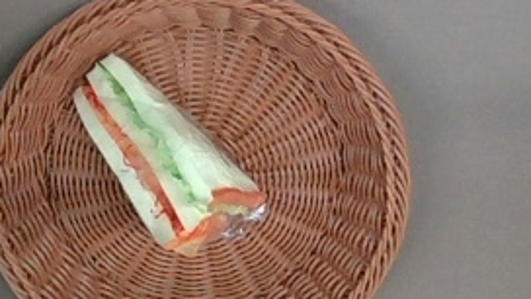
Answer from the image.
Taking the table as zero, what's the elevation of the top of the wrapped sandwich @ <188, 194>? 4.2 inches
